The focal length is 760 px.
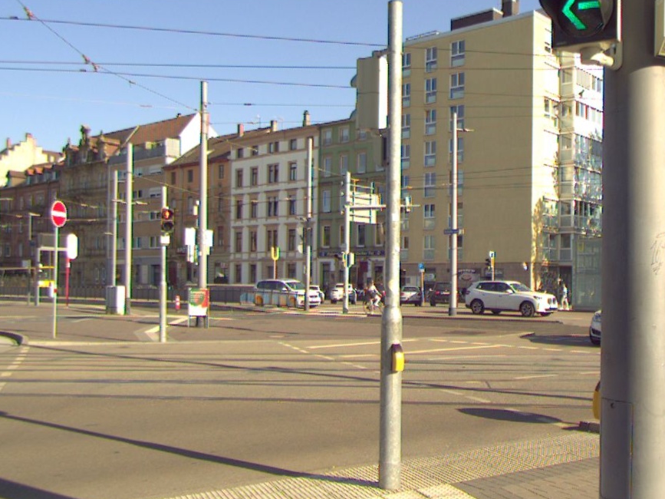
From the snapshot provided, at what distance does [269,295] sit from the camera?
1826 inches

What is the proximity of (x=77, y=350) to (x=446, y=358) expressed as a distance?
24.2 feet

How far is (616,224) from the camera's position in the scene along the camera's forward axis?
2938 millimetres

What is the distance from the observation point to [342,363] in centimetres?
1342

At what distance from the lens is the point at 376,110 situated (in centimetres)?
583

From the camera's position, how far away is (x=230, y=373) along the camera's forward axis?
12.0m

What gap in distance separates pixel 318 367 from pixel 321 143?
65.2 m

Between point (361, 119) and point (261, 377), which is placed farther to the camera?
point (261, 377)

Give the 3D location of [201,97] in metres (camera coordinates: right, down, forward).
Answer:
(-4.19, -4.75, 25.47)

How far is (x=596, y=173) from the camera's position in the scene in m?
3.00

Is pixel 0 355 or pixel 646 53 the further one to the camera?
pixel 0 355

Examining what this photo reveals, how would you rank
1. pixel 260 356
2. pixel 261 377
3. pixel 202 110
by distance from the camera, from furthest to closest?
pixel 202 110, pixel 260 356, pixel 261 377

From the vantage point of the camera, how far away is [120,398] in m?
9.43

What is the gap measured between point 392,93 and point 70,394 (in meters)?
6.44

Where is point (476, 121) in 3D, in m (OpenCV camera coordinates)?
(12.29, -10.41, 63.39)

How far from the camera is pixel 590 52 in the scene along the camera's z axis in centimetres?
291

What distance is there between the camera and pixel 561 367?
12.7m

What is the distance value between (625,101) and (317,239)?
73973 millimetres

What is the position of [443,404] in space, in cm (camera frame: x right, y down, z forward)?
(137, 181, 906)

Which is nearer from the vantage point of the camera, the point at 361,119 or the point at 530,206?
the point at 361,119

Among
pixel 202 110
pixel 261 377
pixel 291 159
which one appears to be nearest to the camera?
pixel 261 377

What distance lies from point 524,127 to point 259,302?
28.9 m

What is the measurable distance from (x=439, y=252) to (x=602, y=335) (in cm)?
6334
